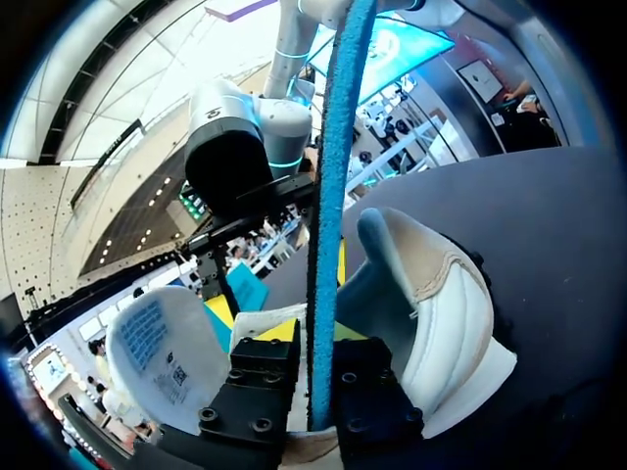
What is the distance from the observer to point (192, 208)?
595.9 centimetres

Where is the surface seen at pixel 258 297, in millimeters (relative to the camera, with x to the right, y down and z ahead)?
(-163, 175, 603)

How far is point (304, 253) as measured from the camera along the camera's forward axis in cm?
83.1

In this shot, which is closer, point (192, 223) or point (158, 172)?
point (158, 172)

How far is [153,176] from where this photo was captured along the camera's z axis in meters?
4.296

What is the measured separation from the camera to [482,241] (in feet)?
0.539

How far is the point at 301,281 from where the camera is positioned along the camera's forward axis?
52.9cm

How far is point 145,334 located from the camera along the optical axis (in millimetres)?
74

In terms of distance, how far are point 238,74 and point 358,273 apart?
5.825 meters

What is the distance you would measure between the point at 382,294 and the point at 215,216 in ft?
0.526

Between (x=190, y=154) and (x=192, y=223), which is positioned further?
(x=192, y=223)

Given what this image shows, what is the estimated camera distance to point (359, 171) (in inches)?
85.07

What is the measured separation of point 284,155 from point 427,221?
10.15 inches

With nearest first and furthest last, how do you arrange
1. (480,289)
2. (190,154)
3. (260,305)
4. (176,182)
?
(480,289) → (190,154) → (260,305) → (176,182)

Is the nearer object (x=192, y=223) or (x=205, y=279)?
(x=205, y=279)

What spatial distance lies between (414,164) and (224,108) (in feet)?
10.583

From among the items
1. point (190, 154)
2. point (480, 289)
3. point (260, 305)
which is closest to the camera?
point (480, 289)

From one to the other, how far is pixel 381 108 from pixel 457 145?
141.4cm

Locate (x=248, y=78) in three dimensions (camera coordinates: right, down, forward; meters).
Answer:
(-1.635, -4.174, 3.975)

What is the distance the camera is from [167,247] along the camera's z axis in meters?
6.009

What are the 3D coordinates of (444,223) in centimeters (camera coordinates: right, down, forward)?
(18.9, -2.3, 25.2)

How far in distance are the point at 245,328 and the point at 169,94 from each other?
20.417 feet

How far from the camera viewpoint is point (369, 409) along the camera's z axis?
4.6 cm
